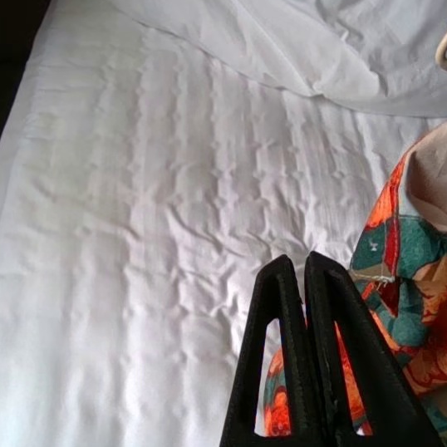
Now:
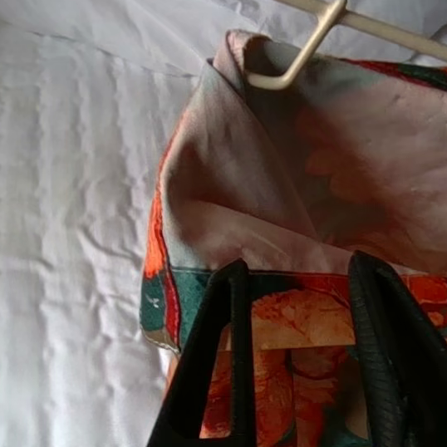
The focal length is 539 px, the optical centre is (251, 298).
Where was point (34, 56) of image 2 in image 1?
[139, 43]
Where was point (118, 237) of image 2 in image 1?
[203, 220]
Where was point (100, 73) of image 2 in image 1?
[199, 70]
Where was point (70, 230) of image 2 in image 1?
[158, 206]
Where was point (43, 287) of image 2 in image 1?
[128, 252]
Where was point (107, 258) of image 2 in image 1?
[191, 238]
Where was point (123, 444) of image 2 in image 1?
[191, 407]
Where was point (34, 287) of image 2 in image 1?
[120, 251]
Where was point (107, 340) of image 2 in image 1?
[184, 311]
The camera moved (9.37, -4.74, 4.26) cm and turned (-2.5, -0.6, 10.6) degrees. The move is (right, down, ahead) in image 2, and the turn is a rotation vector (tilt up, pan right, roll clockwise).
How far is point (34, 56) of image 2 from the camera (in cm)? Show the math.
Same point in image 1: (139, 43)
Lens distortion: small
Without the rotation = (139, 43) rotated by (2.5, 0.6, -10.6) degrees = (95, 40)
Shift in x = 95 - 34 = 61 px
Pixels from centre = 95 - 251 = -156 px
Depth = (focal length * move right - pixels from centre * move ahead) / shift = (539 * 9.37 - (-156) * 4.26) / 61 = (5050.43 - (-664.56)) / 61 = 5714.99 / 61 = 93.7 cm
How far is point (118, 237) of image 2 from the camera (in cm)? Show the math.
Same point in image 1: (203, 220)
Lens distortion: small
Without the rotation = (203, 220) rotated by (2.5, 0.6, -10.6) degrees = (193, 206)
Shift in x = 193 - 118 = 75 px
Pixels from centre = 193 - 251 = -58 px
Depth = (focal length * move right - pixels from centre * move ahead) / shift = (539 * 9.37 - (-58) * 4.26) / 75 = (5050.43 - (-247.08)) / 75 = 5297.51 / 75 = 70.6 cm
